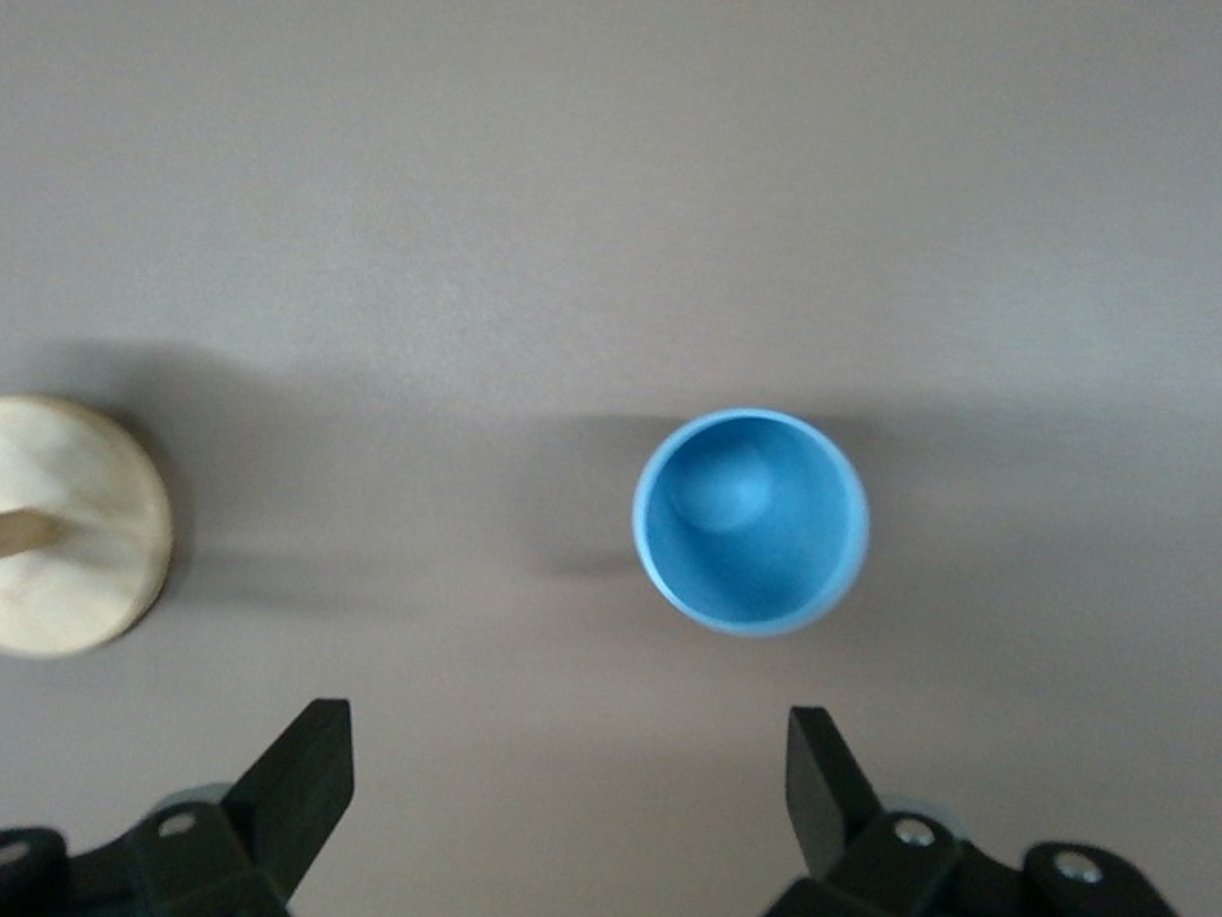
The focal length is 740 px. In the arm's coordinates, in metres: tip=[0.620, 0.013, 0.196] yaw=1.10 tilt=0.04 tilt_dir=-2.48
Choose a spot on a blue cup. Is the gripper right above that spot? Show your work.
Blue cup: pixel (749, 507)
Spot straight below the gripper: (609, 564)
Error right in the image ≈ 0.068 m
Error up in the image ≈ 0.027 m
Image right, in the arm's axes = (cos(yaw), sin(yaw)) = (cos(1.10), sin(1.10)) = (0.454, 0.891)
Image up, in the arm's axes = (-sin(yaw), cos(yaw)) = (-0.891, 0.454)
Move = error right × image right + error up × image up = 0.068 × (0.454, 0.891) + 0.027 × (-0.891, 0.454) = (0.007, 0.073) m
Goal = tip + move = (0.620, 0.013) + (0.007, 0.073) = (0.627, 0.086) m
Length of the move = √(0.007² + 0.073²) = 0.073 m
Lined up (within 0.02 m)? 0.073 ≥ 0.02, so no
